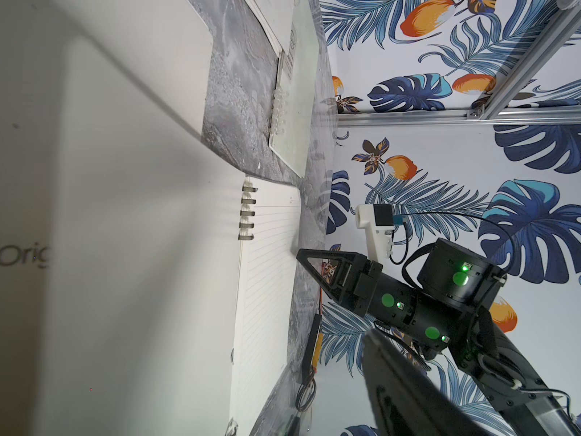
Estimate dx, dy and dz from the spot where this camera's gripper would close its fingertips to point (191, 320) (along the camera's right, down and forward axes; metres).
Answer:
(-0.059, 0.017, 0.062)

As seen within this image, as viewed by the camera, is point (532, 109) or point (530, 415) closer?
point (530, 415)

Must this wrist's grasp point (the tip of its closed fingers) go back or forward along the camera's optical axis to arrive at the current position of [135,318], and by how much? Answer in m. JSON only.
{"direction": "forward", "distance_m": 0.020}

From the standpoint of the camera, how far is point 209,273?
0.173 m

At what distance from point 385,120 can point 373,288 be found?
0.617 m

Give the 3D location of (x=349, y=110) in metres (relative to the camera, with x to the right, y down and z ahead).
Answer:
(0.194, -0.334, 0.811)

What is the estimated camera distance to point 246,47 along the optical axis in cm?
19.5

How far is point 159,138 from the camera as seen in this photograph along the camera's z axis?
0.384ft

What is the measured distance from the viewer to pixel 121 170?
0.328ft

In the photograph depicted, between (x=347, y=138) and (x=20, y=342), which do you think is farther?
(x=347, y=138)

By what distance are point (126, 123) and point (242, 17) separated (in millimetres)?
142

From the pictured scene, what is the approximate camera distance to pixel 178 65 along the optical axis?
0.122 m

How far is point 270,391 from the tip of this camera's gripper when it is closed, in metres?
0.309

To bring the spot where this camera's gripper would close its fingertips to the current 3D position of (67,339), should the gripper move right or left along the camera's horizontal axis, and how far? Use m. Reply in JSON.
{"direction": "left", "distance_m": 0.078}

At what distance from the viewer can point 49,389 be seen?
8.5 centimetres

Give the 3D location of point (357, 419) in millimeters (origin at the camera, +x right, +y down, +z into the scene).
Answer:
(176, 507, 695)

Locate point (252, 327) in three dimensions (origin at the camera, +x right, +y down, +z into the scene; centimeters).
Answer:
(-4.1, 10.6, 25.6)

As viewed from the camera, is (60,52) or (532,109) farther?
(532,109)

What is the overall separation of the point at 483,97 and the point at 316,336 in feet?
2.352

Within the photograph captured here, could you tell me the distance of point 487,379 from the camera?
1.020 feet

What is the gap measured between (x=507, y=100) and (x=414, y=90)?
20.6 centimetres

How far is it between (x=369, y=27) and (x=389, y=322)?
53.1cm

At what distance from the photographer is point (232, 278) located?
0.671ft

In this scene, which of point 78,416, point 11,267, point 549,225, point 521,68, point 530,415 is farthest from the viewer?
point 549,225

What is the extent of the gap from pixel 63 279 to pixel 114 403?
5.1 centimetres

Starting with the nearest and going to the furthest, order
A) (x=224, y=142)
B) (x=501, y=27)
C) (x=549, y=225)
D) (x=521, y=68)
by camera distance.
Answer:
(x=224, y=142) → (x=501, y=27) → (x=521, y=68) → (x=549, y=225)

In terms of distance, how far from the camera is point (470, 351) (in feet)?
1.067
